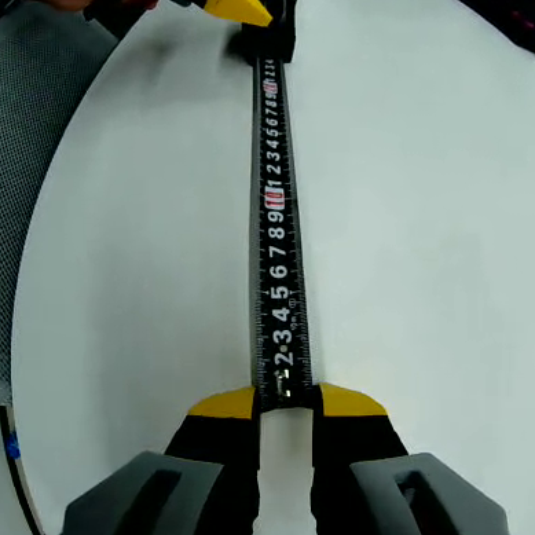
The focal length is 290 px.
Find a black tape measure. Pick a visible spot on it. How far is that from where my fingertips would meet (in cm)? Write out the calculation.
Where the fingertips would meet: pixel (295, 377), depth ≈ 12.5 cm
Black tape measure: pixel (282, 366), depth ≈ 11.1 cm
Ahead = object depth − fingertip depth = 11.1 − 12.5 = -1.4 cm
Right of the fingertips ≈ -0.6 cm
Down from the fingertips ≈ -1.2 cm
Distance = √(ahead² + right² + down²) = √((-1.4)² + (-0.6)² + (-1.2)²) = 1.9 cm
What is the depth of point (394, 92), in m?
0.195
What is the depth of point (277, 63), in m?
0.203
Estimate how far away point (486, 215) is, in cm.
15.6
